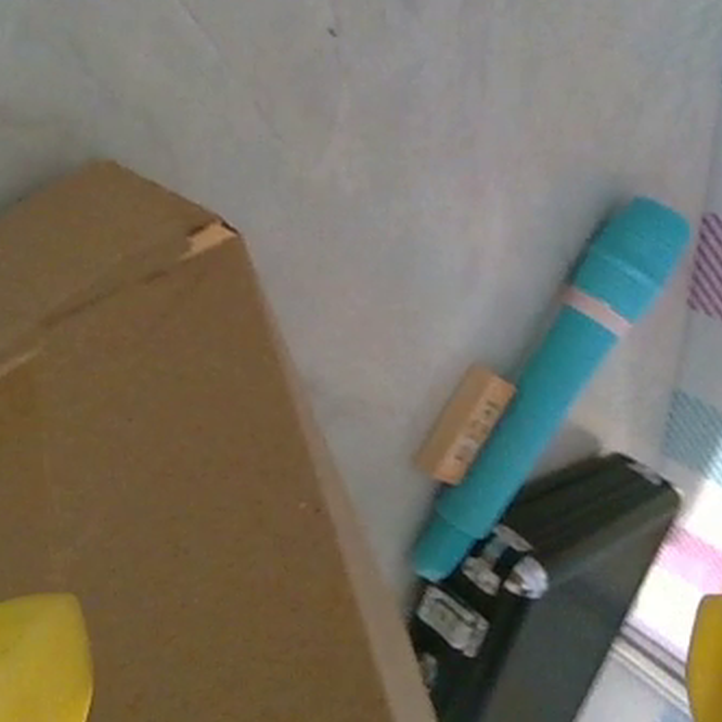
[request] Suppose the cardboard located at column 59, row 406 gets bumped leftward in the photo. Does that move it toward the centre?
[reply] no
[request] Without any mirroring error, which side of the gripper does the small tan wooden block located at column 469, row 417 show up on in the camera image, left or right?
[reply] right
